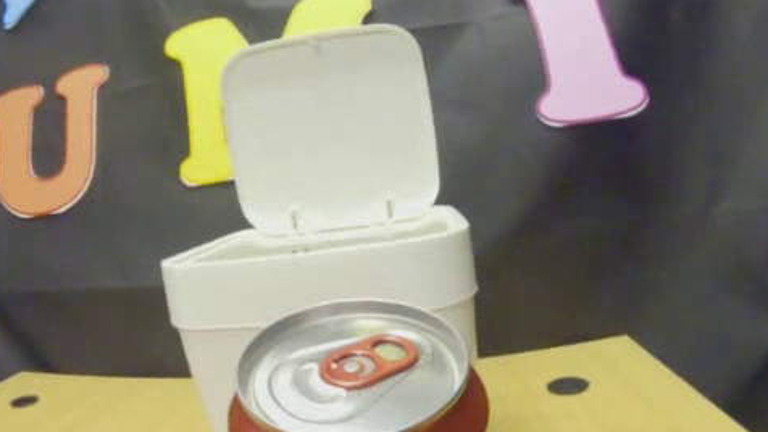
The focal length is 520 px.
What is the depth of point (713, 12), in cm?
58.0
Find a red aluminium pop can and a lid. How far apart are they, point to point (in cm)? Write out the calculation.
Red aluminium pop can: at (358, 411), depth ≈ 10.4 cm
Lid: at (329, 113), depth ≈ 44.3 cm
Offset across the image ≈ 16.6 cm
Depth offset = 44.3 − 10.4 = 33.9 cm
Total distance = √(offset across the image² + depth offset²) = √(16.6² + 33.9²) = 37.7 cm
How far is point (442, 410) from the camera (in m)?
0.102
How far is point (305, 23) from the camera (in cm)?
71.1
